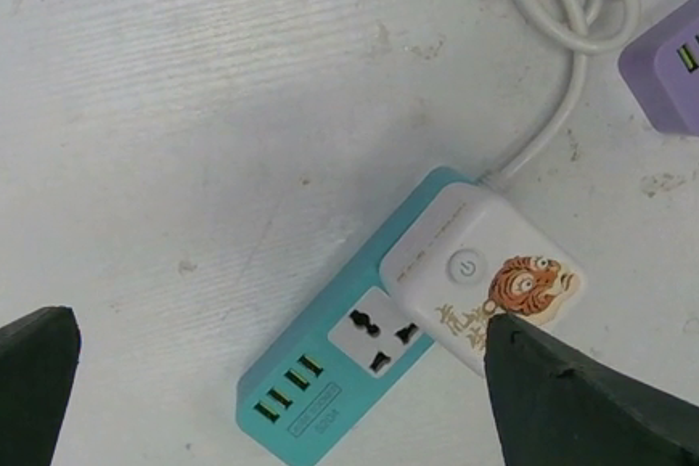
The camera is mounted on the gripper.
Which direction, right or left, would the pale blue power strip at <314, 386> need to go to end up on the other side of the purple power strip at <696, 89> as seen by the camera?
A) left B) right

B)

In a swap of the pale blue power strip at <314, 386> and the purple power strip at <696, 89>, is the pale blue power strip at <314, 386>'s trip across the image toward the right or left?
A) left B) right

B)

